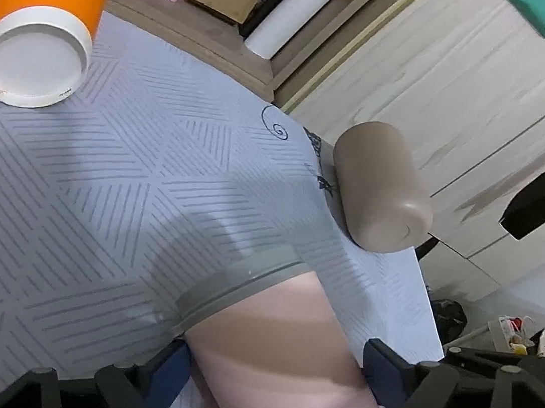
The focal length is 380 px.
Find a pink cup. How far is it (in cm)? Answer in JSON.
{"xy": [279, 351], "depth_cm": 13.0}
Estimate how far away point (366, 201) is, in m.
0.287
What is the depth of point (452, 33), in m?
0.453
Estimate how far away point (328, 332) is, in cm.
14.0
